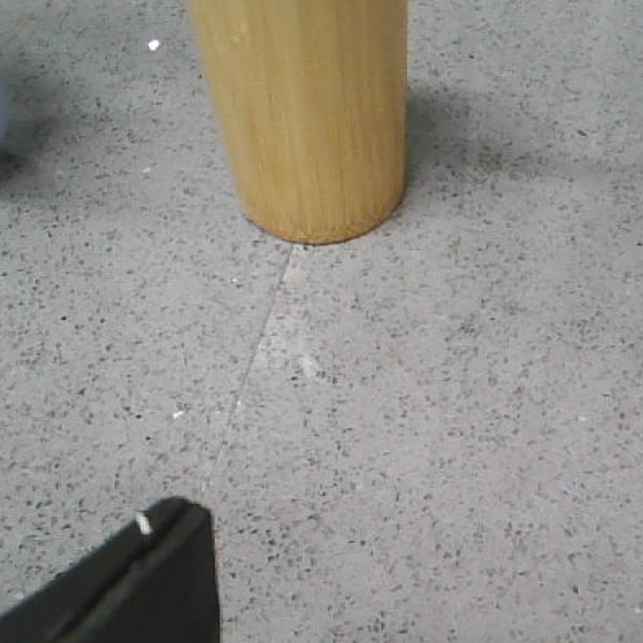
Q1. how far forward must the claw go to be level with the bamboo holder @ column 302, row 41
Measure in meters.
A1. 0.187 meters

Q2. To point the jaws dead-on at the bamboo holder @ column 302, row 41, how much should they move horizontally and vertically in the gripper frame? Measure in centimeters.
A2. left 5.1 centimeters, up 6.8 centimeters

